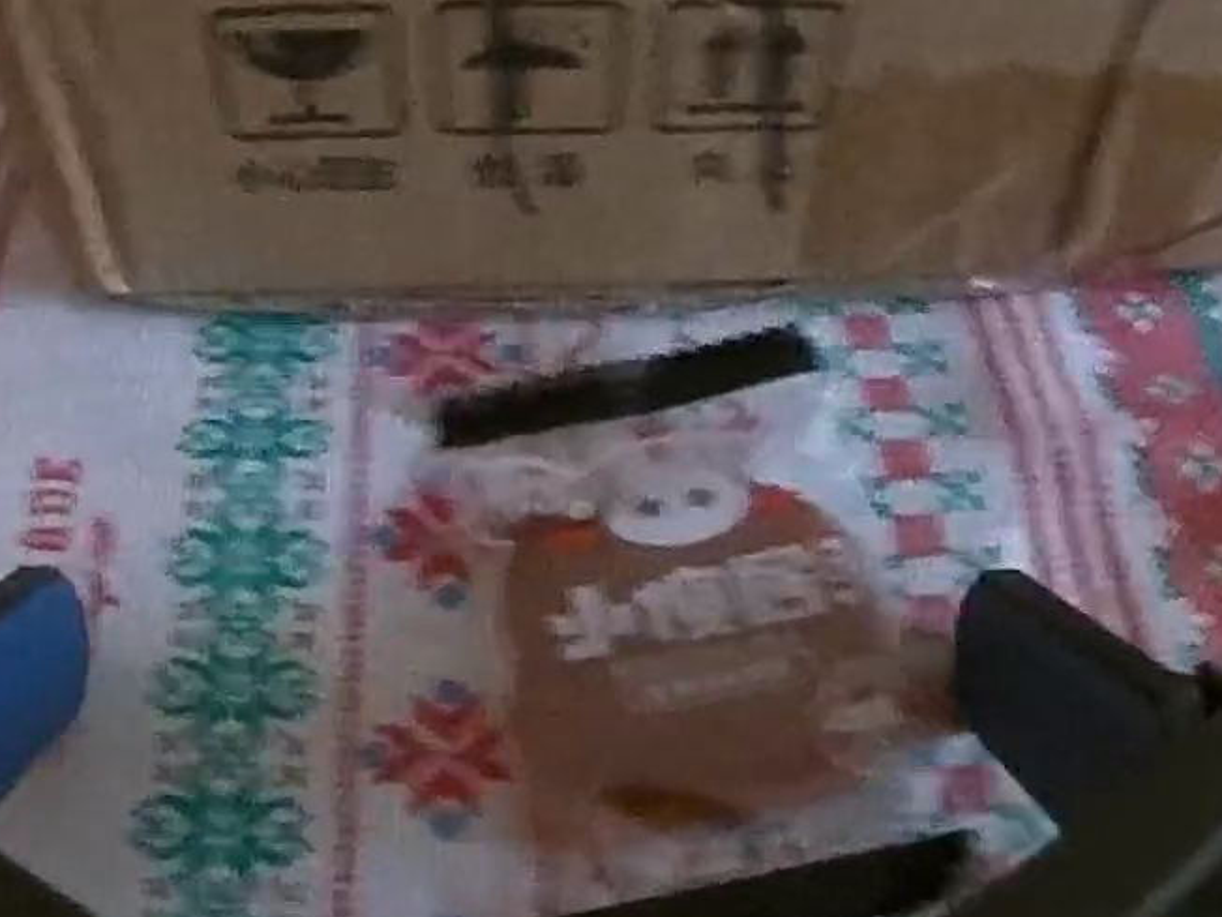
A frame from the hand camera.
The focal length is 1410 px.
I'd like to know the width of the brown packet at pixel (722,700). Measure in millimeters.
approx. 44 mm
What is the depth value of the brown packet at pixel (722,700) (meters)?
approx. 0.149 m
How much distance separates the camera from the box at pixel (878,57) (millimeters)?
approx. 152 mm
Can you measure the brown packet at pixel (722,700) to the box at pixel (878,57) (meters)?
approx. 0.073 m
